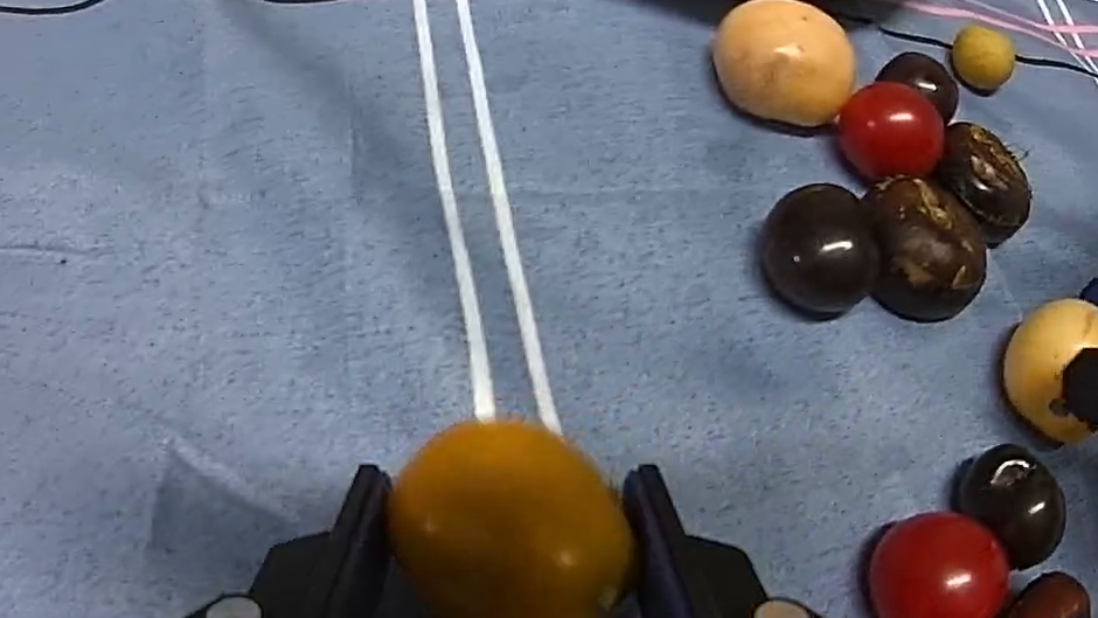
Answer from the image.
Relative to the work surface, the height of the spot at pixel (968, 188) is 2 cm.
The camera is 14 cm above the work surface.
